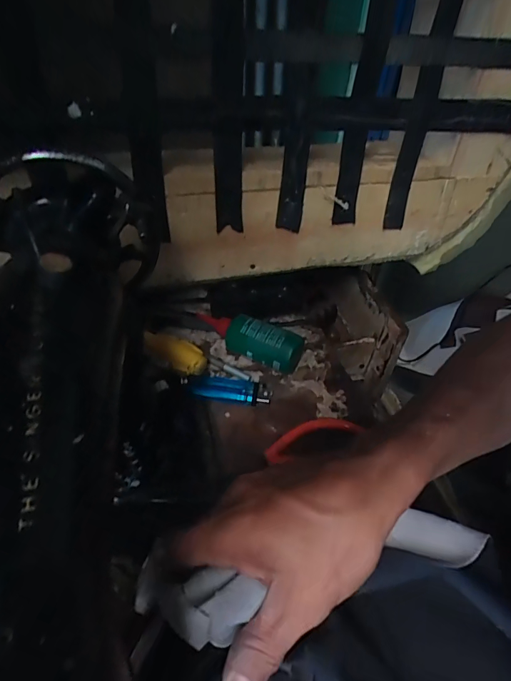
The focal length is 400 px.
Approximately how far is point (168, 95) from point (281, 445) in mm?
323

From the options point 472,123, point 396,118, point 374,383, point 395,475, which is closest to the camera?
point 395,475

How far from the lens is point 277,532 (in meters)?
0.204

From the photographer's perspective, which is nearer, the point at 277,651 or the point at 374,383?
the point at 277,651

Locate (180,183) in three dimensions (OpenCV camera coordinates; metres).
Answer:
(-0.075, -0.158, 0.400)

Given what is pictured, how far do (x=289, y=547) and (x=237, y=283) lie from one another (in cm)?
32.7

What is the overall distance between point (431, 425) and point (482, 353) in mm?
89

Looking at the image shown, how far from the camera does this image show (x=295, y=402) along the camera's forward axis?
389mm

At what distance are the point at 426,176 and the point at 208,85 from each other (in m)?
0.286

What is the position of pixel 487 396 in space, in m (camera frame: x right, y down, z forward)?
(0.151, 0.036, 0.259)

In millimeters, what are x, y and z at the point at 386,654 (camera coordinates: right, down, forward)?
(79, 190, 241)

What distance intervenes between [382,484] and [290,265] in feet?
1.075

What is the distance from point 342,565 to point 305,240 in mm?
364

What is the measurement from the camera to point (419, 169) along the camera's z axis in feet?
1.571

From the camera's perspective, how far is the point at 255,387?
390 millimetres

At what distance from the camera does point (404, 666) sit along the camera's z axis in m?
0.240

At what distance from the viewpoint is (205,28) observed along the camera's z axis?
1.053 feet

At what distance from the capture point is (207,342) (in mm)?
440

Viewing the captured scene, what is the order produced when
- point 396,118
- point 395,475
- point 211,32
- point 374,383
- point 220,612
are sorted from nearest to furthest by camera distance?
point 220,612 < point 395,475 < point 211,32 < point 396,118 < point 374,383

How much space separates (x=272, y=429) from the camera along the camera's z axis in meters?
0.359

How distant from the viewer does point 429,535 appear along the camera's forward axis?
0.859 feet

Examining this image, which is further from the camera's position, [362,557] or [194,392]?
[194,392]

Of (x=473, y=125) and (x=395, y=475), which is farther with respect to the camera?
(x=473, y=125)
